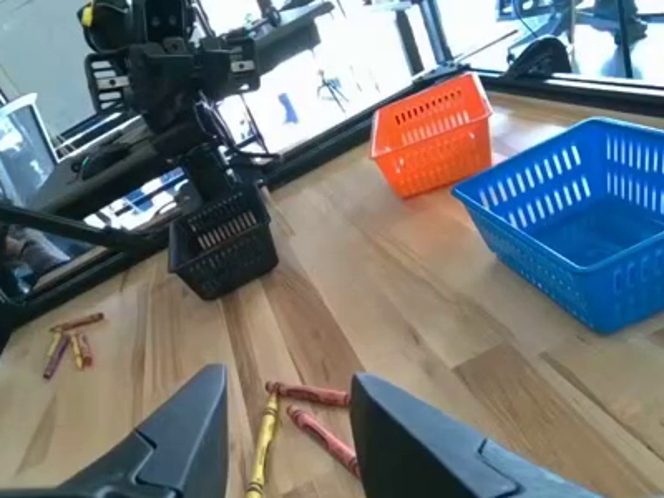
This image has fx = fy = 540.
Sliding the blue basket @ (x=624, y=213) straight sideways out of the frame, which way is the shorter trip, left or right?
right
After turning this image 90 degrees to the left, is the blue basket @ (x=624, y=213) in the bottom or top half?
top
